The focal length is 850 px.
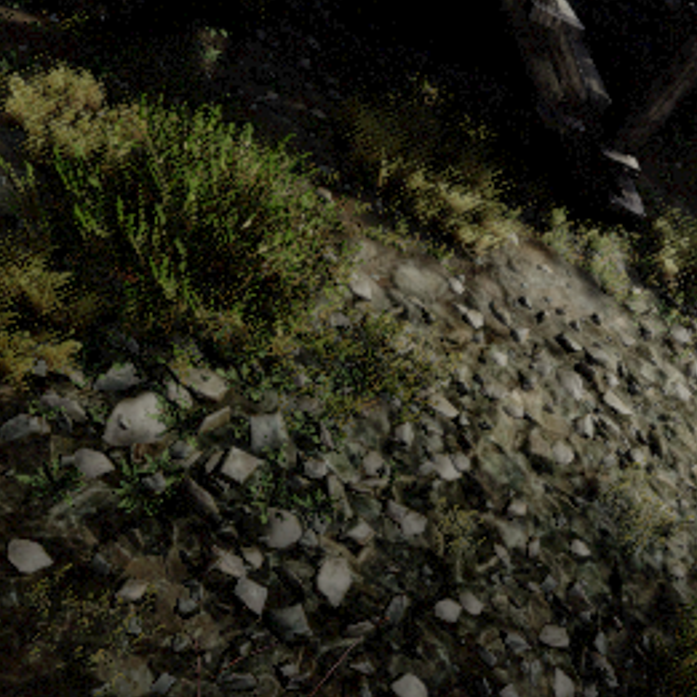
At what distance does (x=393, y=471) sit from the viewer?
387cm

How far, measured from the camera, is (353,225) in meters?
4.86

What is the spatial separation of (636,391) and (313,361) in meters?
2.21

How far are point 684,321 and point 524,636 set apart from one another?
10.8 feet

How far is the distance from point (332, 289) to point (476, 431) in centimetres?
102

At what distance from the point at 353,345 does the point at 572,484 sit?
1.38m

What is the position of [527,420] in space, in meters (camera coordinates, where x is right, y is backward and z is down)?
(0.99, -4.57, 0.41)

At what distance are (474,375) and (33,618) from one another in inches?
101

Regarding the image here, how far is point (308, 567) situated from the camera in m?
3.39

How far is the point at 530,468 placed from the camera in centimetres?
432

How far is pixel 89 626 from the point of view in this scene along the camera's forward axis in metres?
2.91

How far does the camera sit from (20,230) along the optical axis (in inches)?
144

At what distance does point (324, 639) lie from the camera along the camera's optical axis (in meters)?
3.21

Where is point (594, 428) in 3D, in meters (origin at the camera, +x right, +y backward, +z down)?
(1.44, -4.78, 0.47)

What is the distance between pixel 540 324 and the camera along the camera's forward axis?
5.22 m

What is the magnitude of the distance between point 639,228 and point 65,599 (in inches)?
206

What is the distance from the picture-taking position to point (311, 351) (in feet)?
13.8

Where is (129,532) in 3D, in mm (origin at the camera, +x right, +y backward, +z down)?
(-771, -3187, 681)
